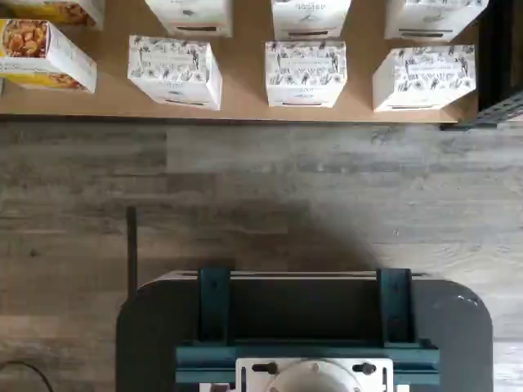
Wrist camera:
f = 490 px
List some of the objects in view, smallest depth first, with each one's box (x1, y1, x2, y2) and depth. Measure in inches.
1. yellow white food box: [0, 20, 97, 92], 29.2 in
2. white patterned box: [373, 46, 476, 111], 29.4 in
3. white patterned box: [266, 41, 347, 108], 29.5 in
4. white patterned box: [127, 36, 222, 110], 29.7 in
5. white patterned box: [385, 0, 489, 42], 32.4 in
6. white patterned box: [271, 0, 351, 40], 32.7 in

